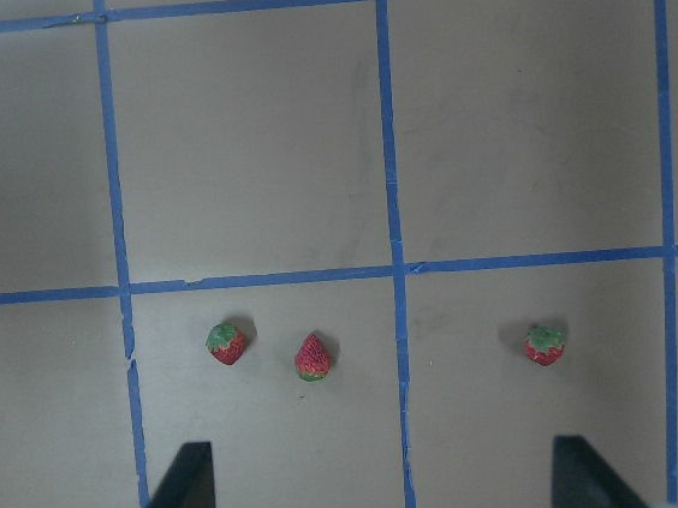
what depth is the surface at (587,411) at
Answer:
49.9 centimetres.
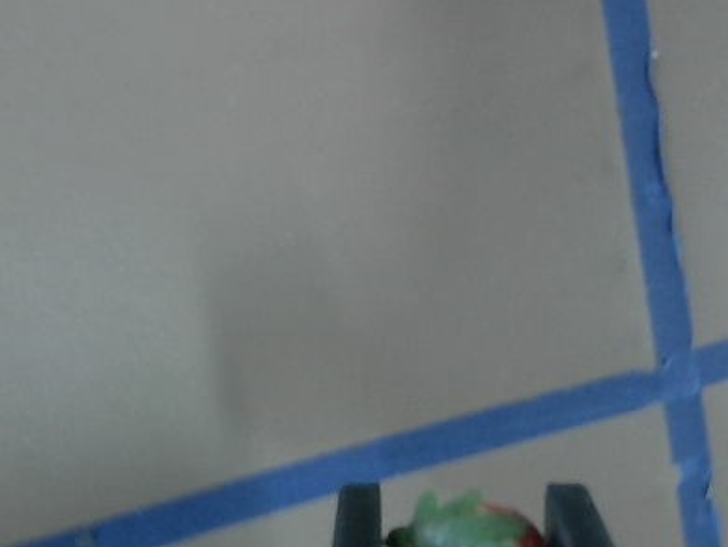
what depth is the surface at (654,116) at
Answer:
19.1 centimetres.
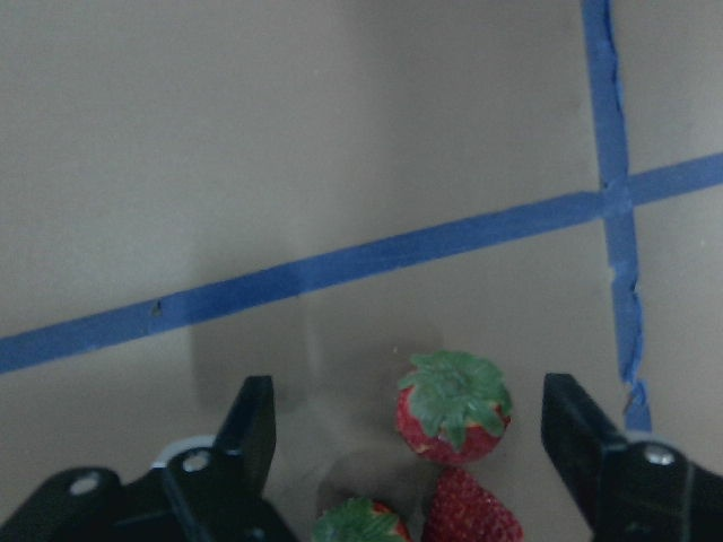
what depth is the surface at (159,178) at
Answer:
13.8 centimetres.
